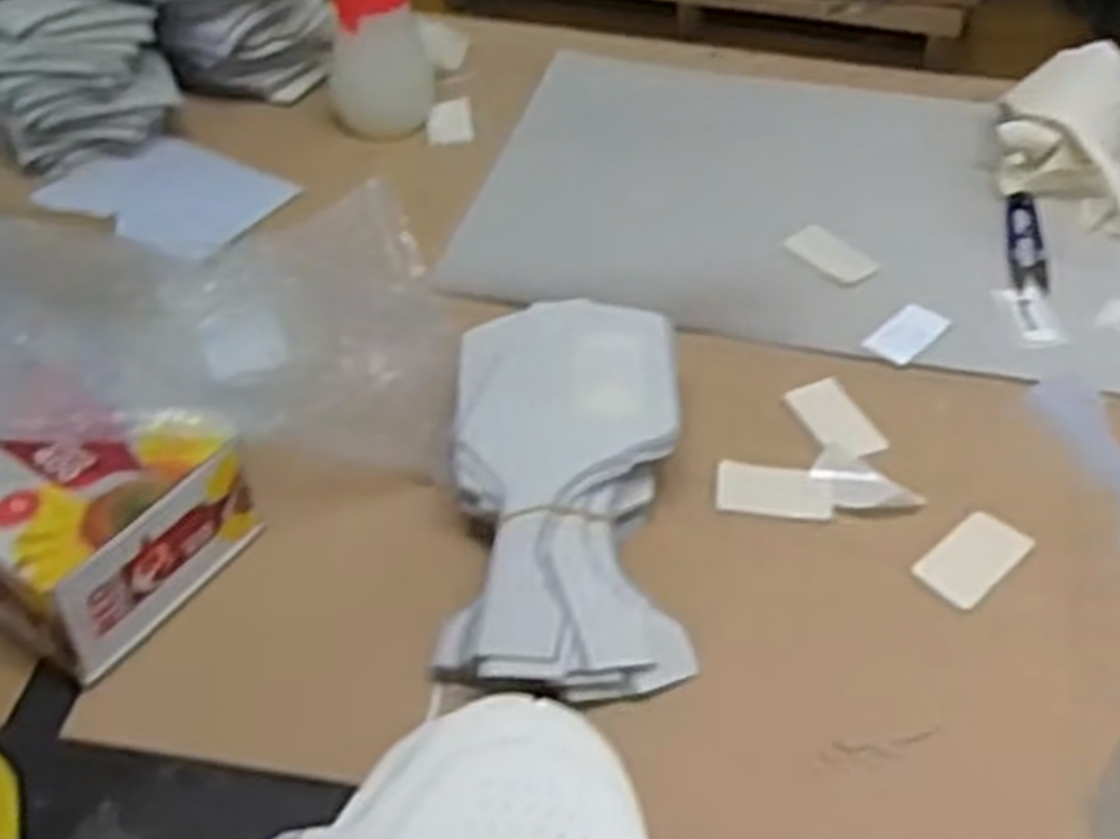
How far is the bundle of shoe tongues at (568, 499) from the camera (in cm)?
59.6
